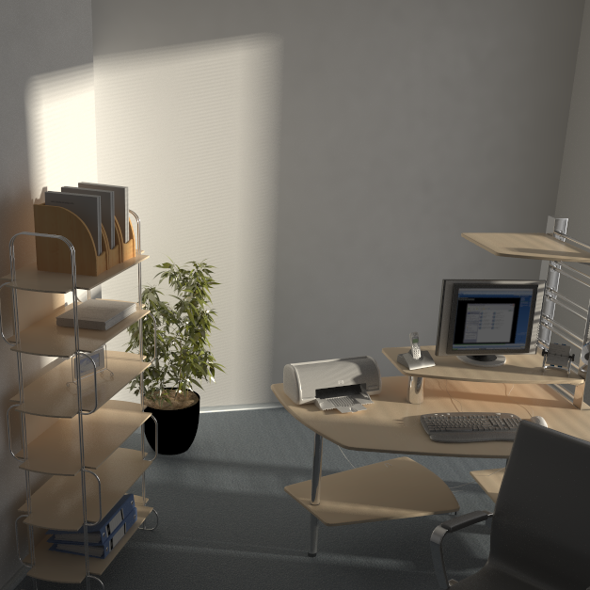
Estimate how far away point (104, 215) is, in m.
3.372
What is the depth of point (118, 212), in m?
3.487
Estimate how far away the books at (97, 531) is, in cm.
372.5
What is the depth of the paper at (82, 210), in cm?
327.7
